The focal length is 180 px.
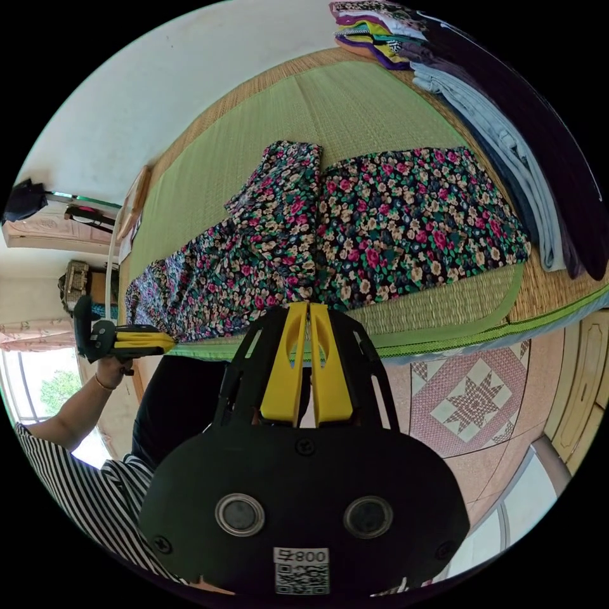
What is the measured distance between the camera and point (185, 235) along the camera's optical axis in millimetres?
409

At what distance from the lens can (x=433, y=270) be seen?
0.193 metres

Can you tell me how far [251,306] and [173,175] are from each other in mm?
720

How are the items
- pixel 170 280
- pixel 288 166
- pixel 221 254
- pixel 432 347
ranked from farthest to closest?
pixel 170 280, pixel 221 254, pixel 288 166, pixel 432 347

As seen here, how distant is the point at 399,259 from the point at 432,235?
5.9cm

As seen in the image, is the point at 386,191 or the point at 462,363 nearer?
the point at 386,191

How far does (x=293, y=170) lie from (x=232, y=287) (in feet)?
0.785

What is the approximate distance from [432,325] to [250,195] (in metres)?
0.359

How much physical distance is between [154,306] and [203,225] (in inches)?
12.66

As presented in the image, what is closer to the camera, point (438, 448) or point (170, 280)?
point (170, 280)

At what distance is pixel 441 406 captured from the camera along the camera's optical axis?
69.1 centimetres

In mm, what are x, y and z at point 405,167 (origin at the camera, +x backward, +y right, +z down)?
(-191, 145, -212)

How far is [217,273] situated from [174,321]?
0.224 meters

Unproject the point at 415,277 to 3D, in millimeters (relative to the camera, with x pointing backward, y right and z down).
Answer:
(-204, 139, -42)

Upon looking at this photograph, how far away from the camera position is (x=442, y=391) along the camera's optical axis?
69.5 centimetres

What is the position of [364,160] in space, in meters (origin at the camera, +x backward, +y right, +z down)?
(-0.214, 0.090, -0.235)

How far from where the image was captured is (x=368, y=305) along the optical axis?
232mm

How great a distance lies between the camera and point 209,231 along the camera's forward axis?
33.3 cm

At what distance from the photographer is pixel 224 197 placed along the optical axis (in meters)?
0.342

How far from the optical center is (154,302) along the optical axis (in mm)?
455

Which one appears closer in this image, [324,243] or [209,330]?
[324,243]

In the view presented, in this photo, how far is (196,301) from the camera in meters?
0.374

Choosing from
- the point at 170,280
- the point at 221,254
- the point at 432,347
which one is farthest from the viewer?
the point at 170,280
